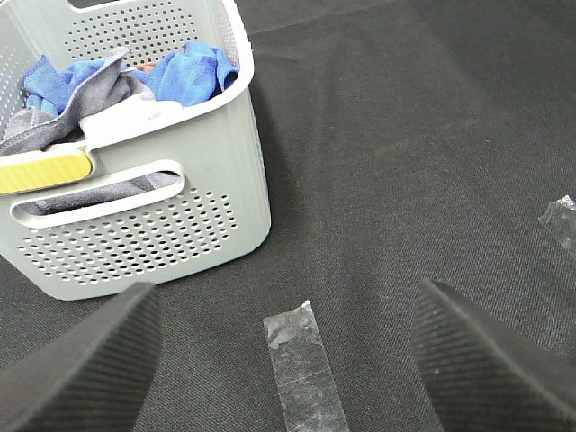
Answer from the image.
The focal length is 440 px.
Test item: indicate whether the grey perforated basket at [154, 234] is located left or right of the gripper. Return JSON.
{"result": "left"}
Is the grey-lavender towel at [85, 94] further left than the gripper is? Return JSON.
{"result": true}
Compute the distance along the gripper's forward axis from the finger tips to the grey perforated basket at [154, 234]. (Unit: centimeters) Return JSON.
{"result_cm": 23.1}
